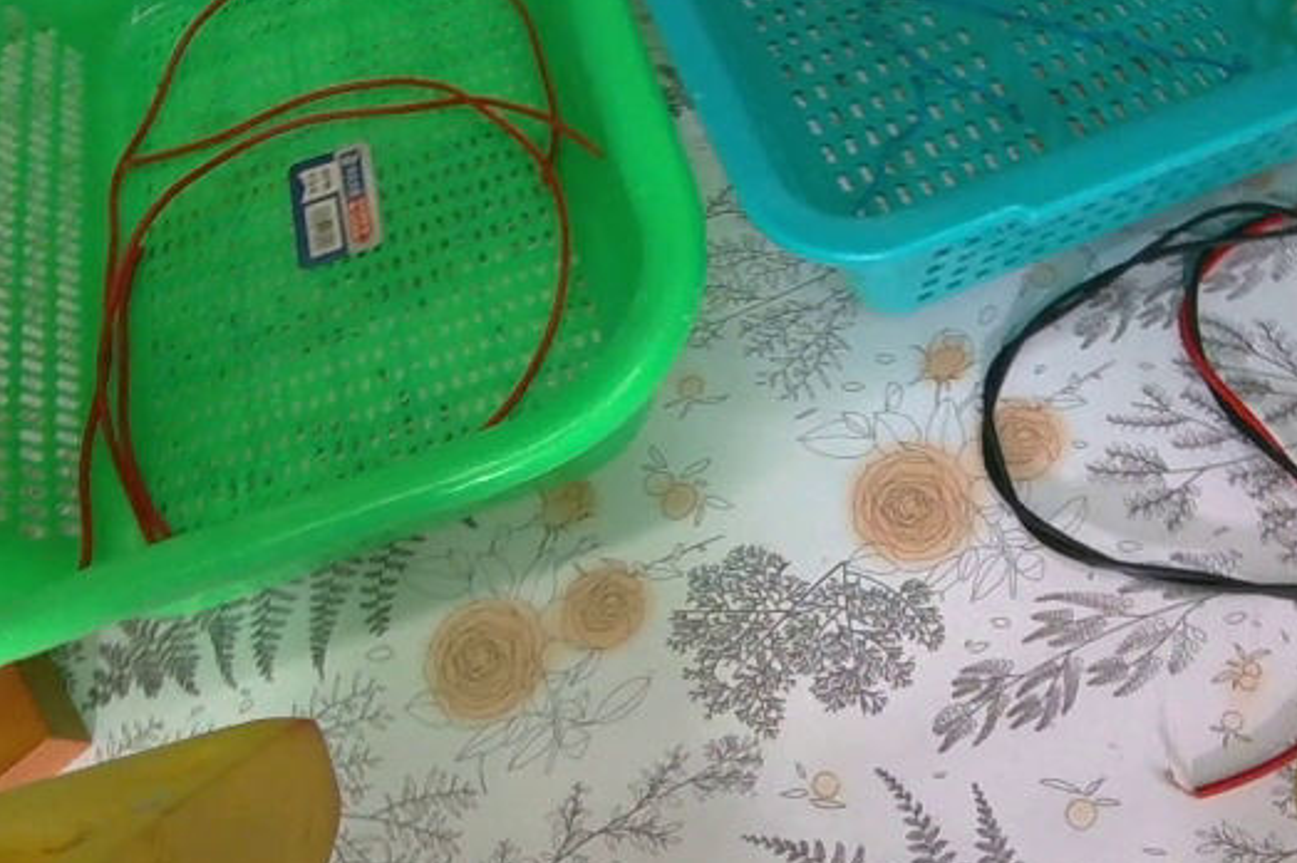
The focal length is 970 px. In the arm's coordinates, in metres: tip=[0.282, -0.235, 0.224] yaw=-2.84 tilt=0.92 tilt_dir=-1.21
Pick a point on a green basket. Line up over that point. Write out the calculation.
Green basket: pixel (308, 402)
Going straight down, the gripper lands at: (865, 846)
Error right in the picture: about -0.199 m
Error up in the picture: about 0.151 m
Picture right, in the arm's axes = (cos(yaw), sin(yaw)) = (cos(-2.84), sin(-2.84)) = (-0.955, -0.297)
Picture up, in the arm's axes = (-sin(yaw), cos(yaw)) = (0.297, -0.955)
Move = error right * picture right + error up * picture up = -0.199 * (-0.955, -0.297) + 0.151 * (0.297, -0.955) = (0.235, -0.085) m
New position = tip + move = (0.282, -0.235) + (0.235, -0.085) = (0.517, -0.320) m
Length of the move = sqrt(0.235^2 + (-0.085)^2) = 0.250 m
Already lined up (within 0.02 m)? 0.250 >= 0.02, so no
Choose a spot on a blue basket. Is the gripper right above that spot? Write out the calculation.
Blue basket: pixel (975, 35)
Going straight down, the gripper lands at: (865, 846)
Error right in the picture: about 0.058 m
Error up in the picture: about 0.300 m
Picture right, in the arm's axes = (cos(yaw), sin(yaw)) = (cos(-2.84), sin(-2.84)) = (-0.955, -0.297)
Picture up, in the arm's axes = (-sin(yaw), cos(yaw)) = (0.297, -0.955)
Move = error right * picture right + error up * picture up = 0.058 * (-0.955, -0.297) + 0.300 * (0.297, -0.955) = (0.034, -0.304) m
New position = tip + move = (0.282, -0.235) + (0.034, -0.304) = (0.316, -0.539) m
Length of the move = sqrt(0.034^2 + (-0.304)^2) = 0.306 m
Lined up (within 0.02 m)? 0.306 >= 0.02, so no
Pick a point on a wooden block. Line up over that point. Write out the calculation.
Wooden block: pixel (38, 735)
Going straight down, the gripper lands at: (865, 846)
Error right in the picture: about -0.258 m
Error up in the picture: about 0.034 m
Picture right, in the arm's axes = (cos(yaw), sin(yaw)) = (cos(-2.84), sin(-2.84)) = (-0.955, -0.297)
Picture up, in the arm's axes = (-sin(yaw), cos(yaw)) = (0.297, -0.955)
Move = error right * picture right + error up * picture up = -0.258 * (-0.955, -0.297) + 0.034 * (0.297, -0.955) = (0.256, 0.044) m
New position = tip + move = (0.282, -0.235) + (0.256, 0.044) = (0.538, -0.191) m
Length of the move = sqrt(0.256^2 + 0.044^2) = 0.260 m
Already lined up (within 0.02 m)? 0.260 >= 0.02, so no
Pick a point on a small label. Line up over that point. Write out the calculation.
Small label: pixel (331, 189)
Going straight down, the gripper lands at: (865, 846)
Error right in the picture: about -0.207 m
Error up in the picture: about 0.246 m
Picture right, in the arm's axes = (cos(yaw), sin(yaw)) = (cos(-2.84), sin(-2.84)) = (-0.955, -0.297)
Picture up, in the arm's axes = (-sin(yaw), cos(yaw)) = (0.297, -0.955)
Move = error right * picture right + error up * picture up = -0.207 * (-0.955, -0.297) + 0.246 * (0.297, -0.955) = (0.271, -0.173) m
New position = tip + move = (0.282, -0.235) + (0.271, -0.173) = (0.553, -0.408) m
Length of the move = sqrt(0.271^2 + (-0.173)^2) = 0.322 m
Already lined up (within 0.02 m)? 0.322 >= 0.02, so no
